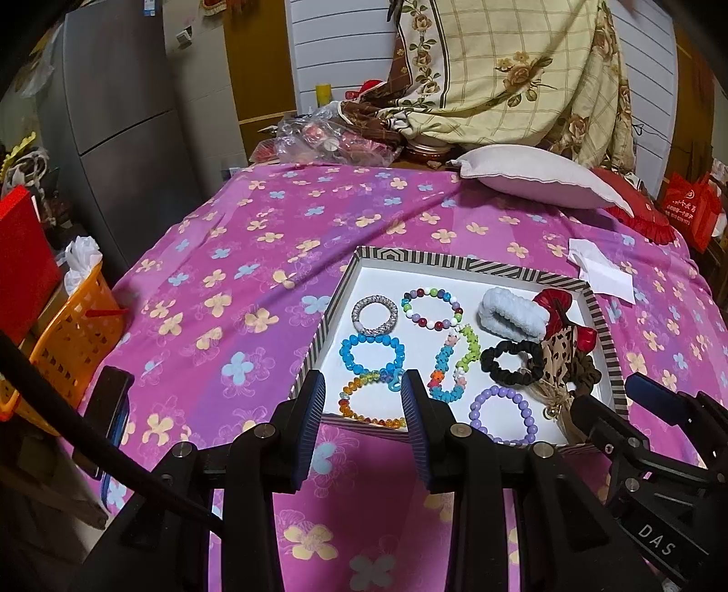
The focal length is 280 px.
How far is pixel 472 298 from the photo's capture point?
1.107 feet

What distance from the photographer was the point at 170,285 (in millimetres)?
405

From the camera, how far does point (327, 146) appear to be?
2.683 feet

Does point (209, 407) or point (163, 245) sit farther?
point (163, 245)

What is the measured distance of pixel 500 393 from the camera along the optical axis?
0.803 feet

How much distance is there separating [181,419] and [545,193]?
0.709 meters

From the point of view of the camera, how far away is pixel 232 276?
0.406 metres

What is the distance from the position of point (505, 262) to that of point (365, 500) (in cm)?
37.2

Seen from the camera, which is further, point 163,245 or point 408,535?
point 163,245

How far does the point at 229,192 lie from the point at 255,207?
14.4cm

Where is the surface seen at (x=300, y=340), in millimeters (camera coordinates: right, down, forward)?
(-72, 40, 312)

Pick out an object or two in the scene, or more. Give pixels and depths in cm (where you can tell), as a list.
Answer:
- dark phone (109,409)
- striped tray (455,264): 34.7 cm
- flower-bead strand (455,363)
- pink flowered bedspread (235,283): 38.0 cm
- orange basket (78,332)
- pale pillow (537,177): 42.1 cm

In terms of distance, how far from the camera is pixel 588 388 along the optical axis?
0.703 ft

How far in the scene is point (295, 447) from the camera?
7.0 cm

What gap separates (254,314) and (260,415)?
0.136m

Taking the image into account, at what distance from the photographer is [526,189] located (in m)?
0.459

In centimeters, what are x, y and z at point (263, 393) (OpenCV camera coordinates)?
(-10.4, 9.0, 26.6)
